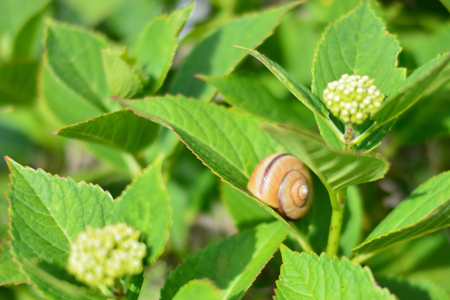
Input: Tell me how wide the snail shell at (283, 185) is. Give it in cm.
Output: about 1.8 cm
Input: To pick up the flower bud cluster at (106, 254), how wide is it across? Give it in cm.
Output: about 2.3 cm
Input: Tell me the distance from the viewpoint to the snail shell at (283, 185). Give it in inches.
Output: about 7.2 in
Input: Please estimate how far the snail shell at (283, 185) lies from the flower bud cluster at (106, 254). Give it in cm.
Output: about 6.1 cm
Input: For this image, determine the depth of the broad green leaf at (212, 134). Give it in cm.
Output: about 18.7 cm
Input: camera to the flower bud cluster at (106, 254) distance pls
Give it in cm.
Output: about 15.8 cm
